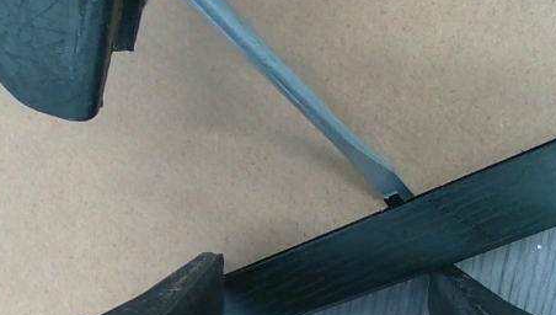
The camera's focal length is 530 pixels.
depth from camera for pixel [97, 169]
A) 36 centimeters
B) 5 centimeters
C) 9 centimeters
D) 18 centimeters
D) 18 centimeters
What's the camera's distance to pixel [498, 133]?
A) 30 centimeters
B) 14 centimeters
B) 14 centimeters
ok so pixel [282, 15] and pixel [89, 60], which one is further away from the camera in this shot
A) pixel [89, 60]
B) pixel [282, 15]
B) pixel [282, 15]
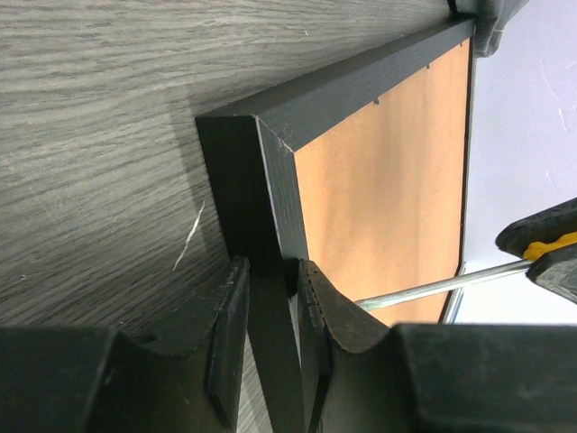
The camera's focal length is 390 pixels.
depth from camera for pixel [28, 260]
A) 18 centimeters
B) 9 centimeters
B) 9 centimeters
What's the camera's distance to pixel [397, 27]?
A) 30 centimeters
B) 19 centimeters
A) 30 centimeters
ok so pixel [329, 141] and pixel [90, 203], which one is further away from the camera in this shot
A) pixel [329, 141]
B) pixel [90, 203]
A) pixel [329, 141]
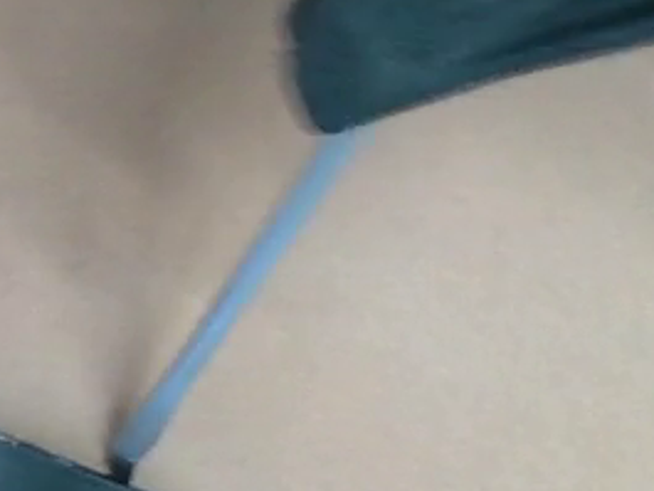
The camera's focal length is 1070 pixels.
depth from camera for pixel [307, 228]
A) 42 centimeters
B) 24 centimeters
B) 24 centimeters
What's the camera's distance to pixel [484, 13]?
A) 7 centimeters
B) 16 centimeters
B) 16 centimeters
ok so pixel [33, 114] and pixel [494, 18], which one is further away from the camera in this shot
A) pixel [494, 18]
B) pixel [33, 114]
B) pixel [33, 114]
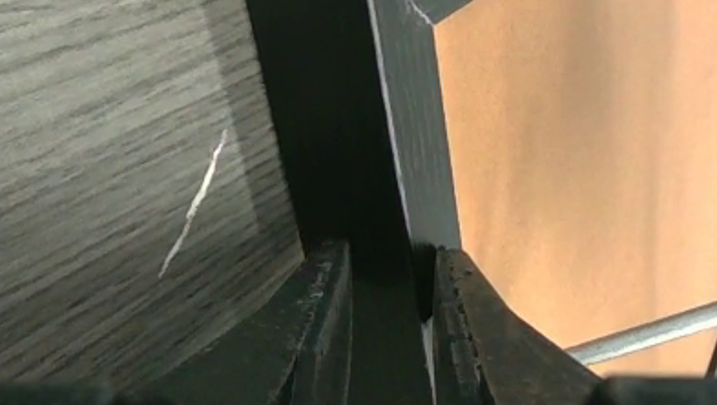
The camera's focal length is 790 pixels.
depth from camera for pixel [289, 11]
A) 61 centimeters
B) 132 centimeters
C) 13 centimeters
D) 28 centimeters
C) 13 centimeters
What's the camera's distance to pixel [188, 318]?
A) 8 centimeters
B) 21 centimeters
C) 13 centimeters
C) 13 centimeters
ok so pixel [495, 374] and pixel [462, 258], which one is further away from the camera in this shot
A) pixel [462, 258]
B) pixel [495, 374]
A) pixel [462, 258]
